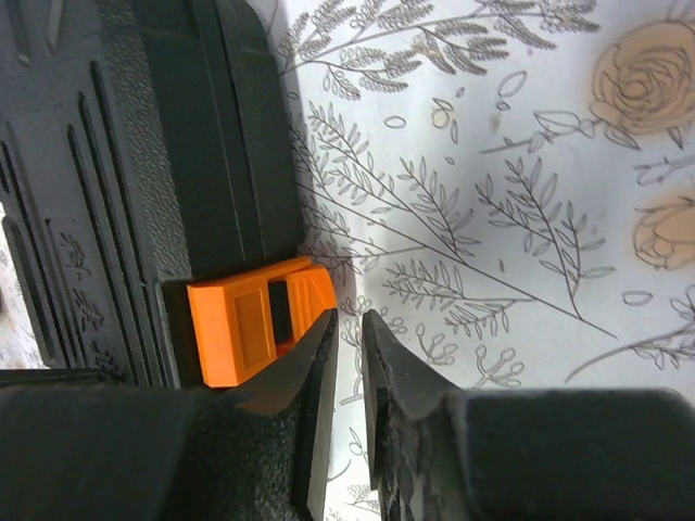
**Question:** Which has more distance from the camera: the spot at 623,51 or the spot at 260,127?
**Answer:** the spot at 260,127

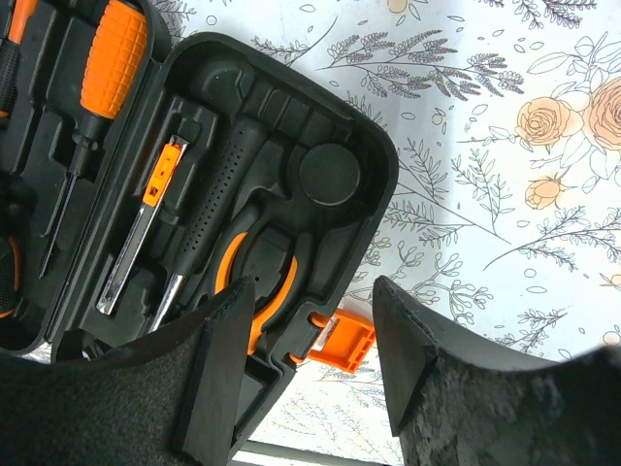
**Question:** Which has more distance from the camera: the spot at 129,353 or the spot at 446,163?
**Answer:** the spot at 446,163

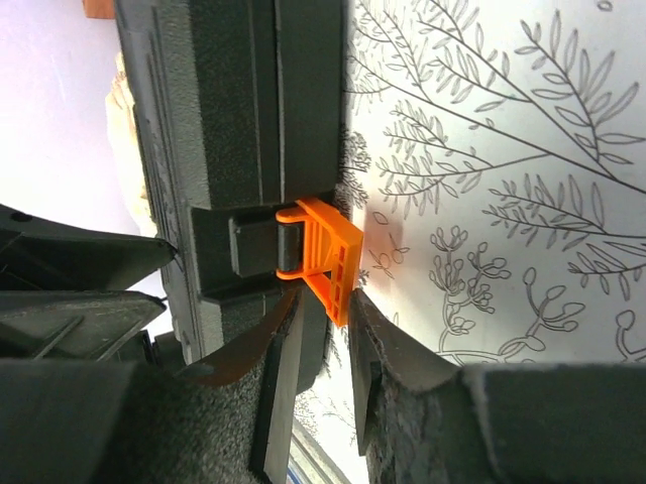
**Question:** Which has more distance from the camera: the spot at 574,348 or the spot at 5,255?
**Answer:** the spot at 5,255

